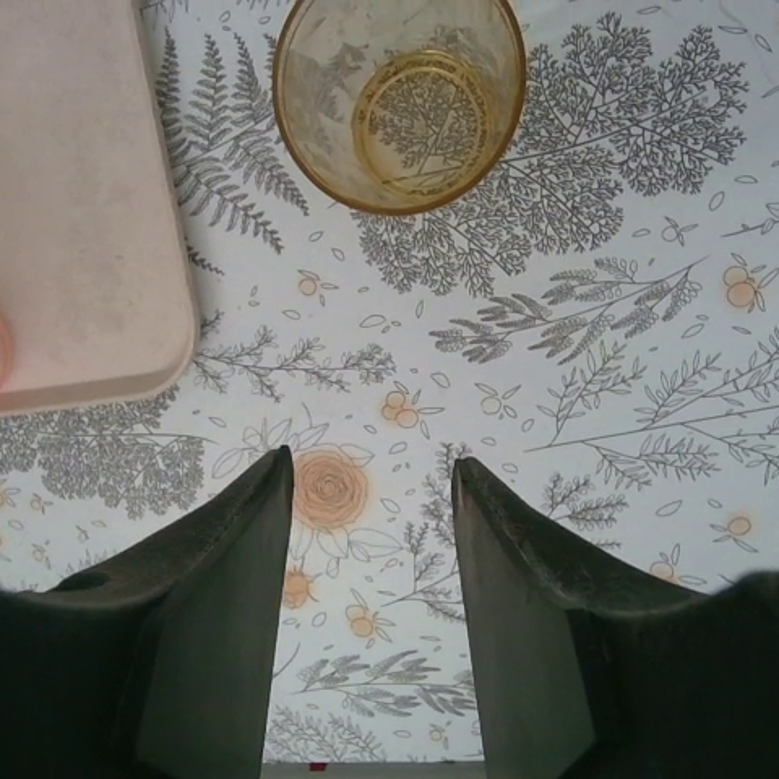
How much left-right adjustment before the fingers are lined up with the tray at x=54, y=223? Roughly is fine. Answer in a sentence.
Measured left/right from the fingertips, the tray at x=54, y=223 sits 146 mm to the left.
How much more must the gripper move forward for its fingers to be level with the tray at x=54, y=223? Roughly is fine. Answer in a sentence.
The approach depth from the fingertips to the tray at x=54, y=223 is about 159 mm.
